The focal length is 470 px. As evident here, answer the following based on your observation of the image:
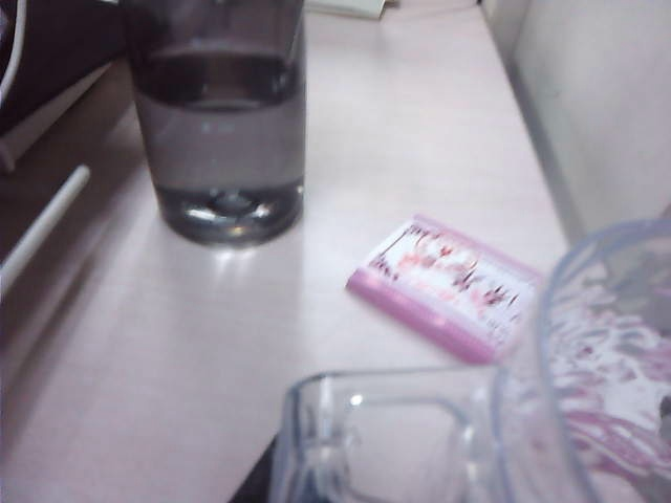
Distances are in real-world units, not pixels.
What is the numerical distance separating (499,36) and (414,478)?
46.7cm

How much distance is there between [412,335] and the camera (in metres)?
0.194

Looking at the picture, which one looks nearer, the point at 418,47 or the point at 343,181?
the point at 343,181

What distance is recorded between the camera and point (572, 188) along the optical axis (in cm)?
31.4

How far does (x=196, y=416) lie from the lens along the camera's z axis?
162 mm

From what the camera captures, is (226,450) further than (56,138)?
No

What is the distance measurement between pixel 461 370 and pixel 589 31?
0.877 feet

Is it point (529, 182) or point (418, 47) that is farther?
point (418, 47)

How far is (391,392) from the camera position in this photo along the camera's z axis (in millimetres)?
171

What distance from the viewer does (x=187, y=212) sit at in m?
0.212

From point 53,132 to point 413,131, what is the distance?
0.214 m

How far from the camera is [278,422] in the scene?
163mm

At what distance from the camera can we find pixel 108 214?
229 millimetres

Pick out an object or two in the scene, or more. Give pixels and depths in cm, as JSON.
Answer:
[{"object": "pink packet", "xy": [446, 288], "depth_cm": 20.3}]

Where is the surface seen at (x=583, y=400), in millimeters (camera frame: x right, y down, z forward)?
(90, 56, 180)

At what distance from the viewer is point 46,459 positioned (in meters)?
0.148

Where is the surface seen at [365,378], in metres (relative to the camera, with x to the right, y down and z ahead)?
(0.008, 0.046, 0.174)

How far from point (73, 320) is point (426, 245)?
0.150 m
